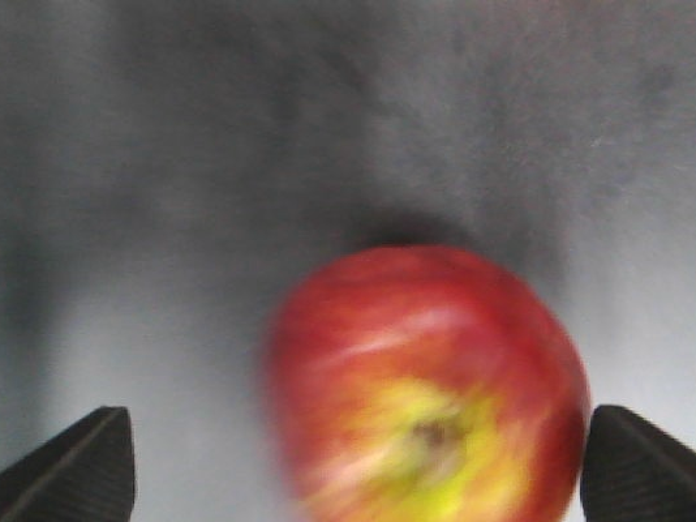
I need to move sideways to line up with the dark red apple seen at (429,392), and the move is 1.2cm to the right.
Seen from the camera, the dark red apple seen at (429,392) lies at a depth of 11.6cm.
